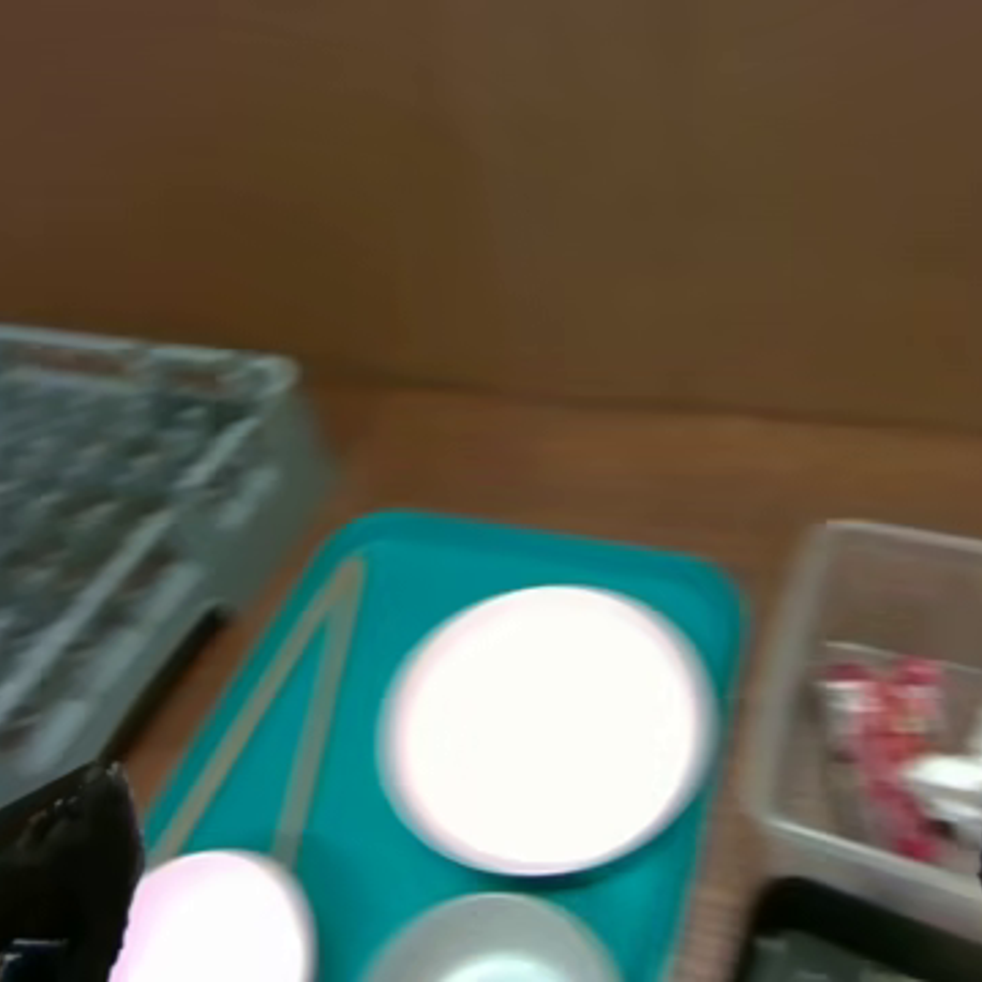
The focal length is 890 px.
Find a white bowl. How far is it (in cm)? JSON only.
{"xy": [549, 710], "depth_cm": 53.0}
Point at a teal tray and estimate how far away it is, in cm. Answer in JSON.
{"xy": [440, 560], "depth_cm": 64.0}
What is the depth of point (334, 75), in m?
0.590
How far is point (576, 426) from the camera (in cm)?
72.0
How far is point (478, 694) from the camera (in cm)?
54.5
